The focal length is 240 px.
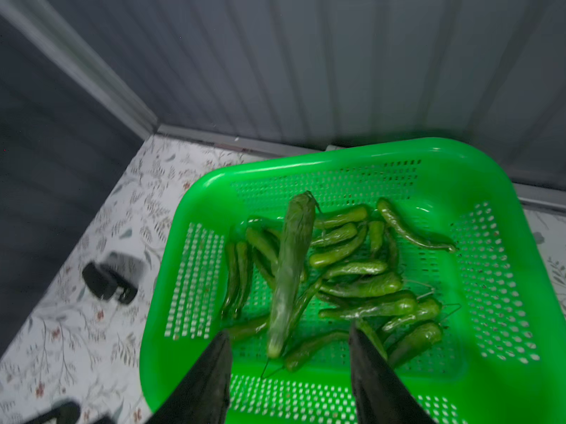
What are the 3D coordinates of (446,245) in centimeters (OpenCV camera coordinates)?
(19.9, 3.8, 28.1)

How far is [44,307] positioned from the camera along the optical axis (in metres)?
0.454

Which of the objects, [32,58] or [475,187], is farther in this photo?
[32,58]

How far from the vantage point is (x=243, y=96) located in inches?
16.13

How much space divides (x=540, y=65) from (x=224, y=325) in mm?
437

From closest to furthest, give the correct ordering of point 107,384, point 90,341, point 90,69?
point 107,384 → point 90,341 → point 90,69

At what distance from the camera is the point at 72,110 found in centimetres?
47.1

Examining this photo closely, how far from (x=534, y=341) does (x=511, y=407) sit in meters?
0.051

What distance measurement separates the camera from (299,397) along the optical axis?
253 millimetres

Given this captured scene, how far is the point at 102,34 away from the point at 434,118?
21.07 inches

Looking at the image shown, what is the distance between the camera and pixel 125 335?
15.11 inches

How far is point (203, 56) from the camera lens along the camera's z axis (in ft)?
1.191

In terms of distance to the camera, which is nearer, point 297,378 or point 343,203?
point 297,378

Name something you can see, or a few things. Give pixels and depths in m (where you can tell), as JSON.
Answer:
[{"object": "loose pepper", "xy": [291, 264]}, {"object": "basket", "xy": [331, 155], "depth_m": 0.287}]

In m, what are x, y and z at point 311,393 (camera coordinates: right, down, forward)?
(0.031, 0.180, 0.255)

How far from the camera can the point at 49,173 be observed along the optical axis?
46.2 cm

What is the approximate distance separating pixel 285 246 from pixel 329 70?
21.6 centimetres

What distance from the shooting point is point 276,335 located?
0.279m
